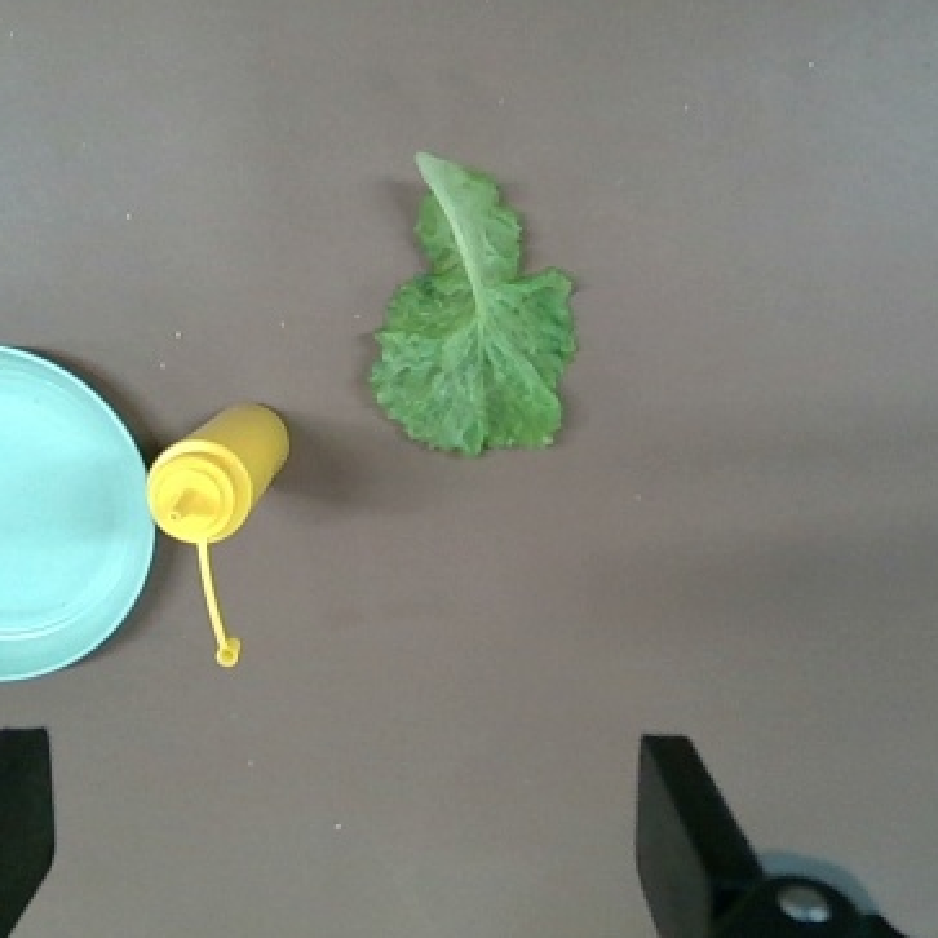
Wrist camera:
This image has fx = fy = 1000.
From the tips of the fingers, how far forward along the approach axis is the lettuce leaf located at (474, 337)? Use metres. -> around 0.403m
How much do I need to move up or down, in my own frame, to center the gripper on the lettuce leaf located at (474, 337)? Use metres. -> up: 0.045m
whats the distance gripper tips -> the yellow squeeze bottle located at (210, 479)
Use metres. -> around 0.280m
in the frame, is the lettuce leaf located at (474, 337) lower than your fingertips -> no
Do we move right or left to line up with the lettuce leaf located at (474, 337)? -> right
